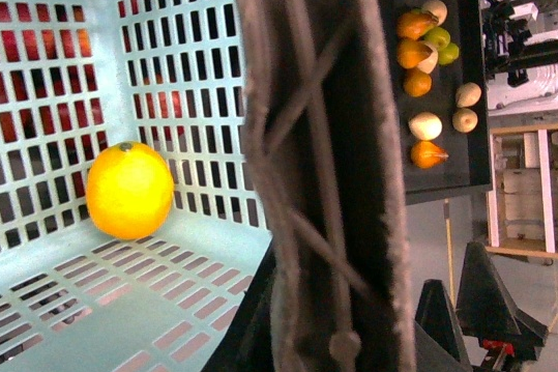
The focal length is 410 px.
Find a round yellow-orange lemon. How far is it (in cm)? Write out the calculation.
Position in the image: (128, 190)
Edges: (130, 141), (130, 239)
Apparent size = 239 − 141 = 98 px
Actual size ≈ 7.4 cm
Depth = focal length × actual size ÷ apparent size = 410 × 7.4 ÷ 98 = 31.0 cm
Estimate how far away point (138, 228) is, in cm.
30.9
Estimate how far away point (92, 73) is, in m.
0.318
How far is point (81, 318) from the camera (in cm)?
24.4
